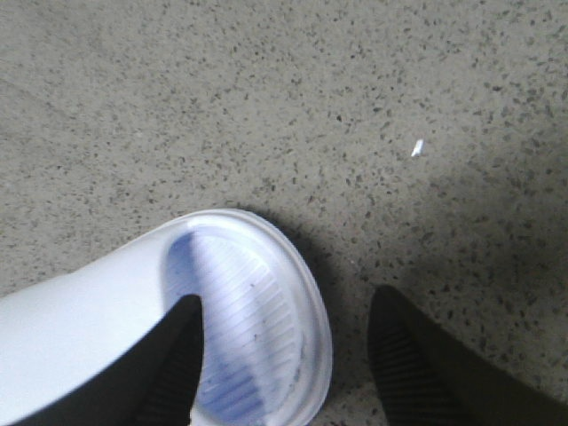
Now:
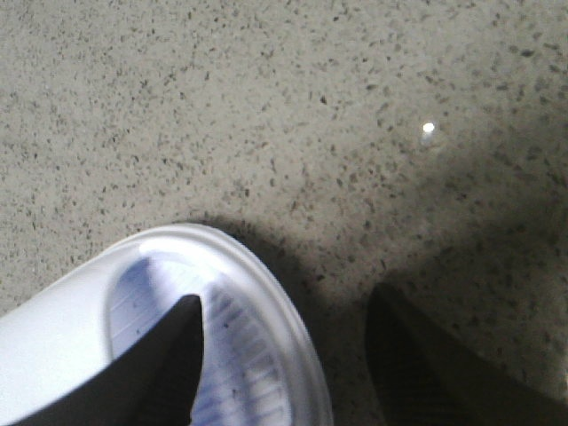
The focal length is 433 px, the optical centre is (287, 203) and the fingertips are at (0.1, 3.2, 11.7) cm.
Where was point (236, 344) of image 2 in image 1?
[260, 299]
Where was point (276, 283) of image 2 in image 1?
[297, 252]
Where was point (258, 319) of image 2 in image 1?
[279, 278]
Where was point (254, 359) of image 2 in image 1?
[273, 309]
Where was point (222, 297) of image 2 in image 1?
[250, 263]
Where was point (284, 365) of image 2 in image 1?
[298, 311]
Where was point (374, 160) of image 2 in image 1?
[376, 165]
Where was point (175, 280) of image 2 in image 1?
[213, 250]
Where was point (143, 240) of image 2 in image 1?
[189, 218]
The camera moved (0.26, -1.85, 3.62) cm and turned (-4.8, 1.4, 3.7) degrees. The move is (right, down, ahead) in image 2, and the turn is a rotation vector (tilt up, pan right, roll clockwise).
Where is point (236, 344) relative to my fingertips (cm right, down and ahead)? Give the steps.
In image 1: (260, 299)
Lens distortion: small
With the camera's turn undone = (260, 299) rotated by (4.8, -1.4, -3.7) degrees = (255, 264)
Disparity in y = 264 − 344 = -80 px
Pixels from centre = 264 − 203 = 61 px
Depth = (focal length × move down − pixels from centre × move ahead) ÷ disparity = (433 × (-1.85) − 61 × 3.62) ÷ (-80) = (-801.05 − 220.82) ÷ (-80) = -1021.87 ÷ (-80) = 12.8 cm
Right of the camera = (x − centre x) × depth ÷ focal length = (236 − 287) × 12.8 ÷ 433 = -1.5 cm
Down from the camera = (y − centre y) × depth ÷ focal length = (344 − 203) × 12.8 ÷ 433 = 4.2 cm
From the fingertips = (right, down, depth) − fingertips = (-1.5, 4.2, 12.8) − (0.1, 3.2, 11.7) = (-1.6, 1.0, 1.1) cm
Between the fingers? maybe
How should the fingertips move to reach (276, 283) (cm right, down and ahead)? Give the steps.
In image 1: (297, 252)
Lens distortion: small
With the camera's turn undone = (297, 252) rotated by (4.8, -1.4, -3.7) degrees = (288, 215)
Disparity in y = 215 − 283 = -68 px
Pixels from centre = 215 − 203 = 12 px
Depth = (focal length × move down − pixels from centre × move ahead) ÷ disparity = (433 × (-1.85) − 12 × 3.62) ÷ (-68) = (-801.05 − 43.44) ÷ (-68) = -844.49 ÷ (-68) = 12.4 cm
Right of the camera = (x − centre x) × depth ÷ focal length = (276 − 287) × 12.4 ÷ 433 = -0.3 cm
Down from the camera = (y − centre y) × depth ÷ focal length = (283 − 203) × 12.4 ÷ 433 = 2.3 cm
From the fingertips = (right, down, depth) − fingertips = (-0.3, 2.3, 12.4) − (0.1, 3.2, 11.7) = (-0.4, -0.9, 0.7) cm
Between the fingers? maybe
